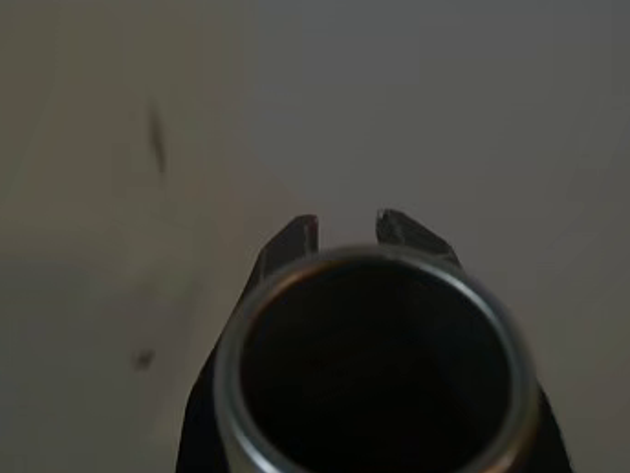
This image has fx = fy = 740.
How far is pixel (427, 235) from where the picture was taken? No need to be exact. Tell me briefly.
Pixel (427, 235) sits 3 inches from the camera.
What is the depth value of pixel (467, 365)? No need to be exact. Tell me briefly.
Pixel (467, 365) is at a depth of 3 inches.
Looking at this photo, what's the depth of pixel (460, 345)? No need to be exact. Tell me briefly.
The range from the camera to pixel (460, 345) is 3 inches.
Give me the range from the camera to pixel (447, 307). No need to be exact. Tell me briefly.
The depth of pixel (447, 307) is 3 inches.
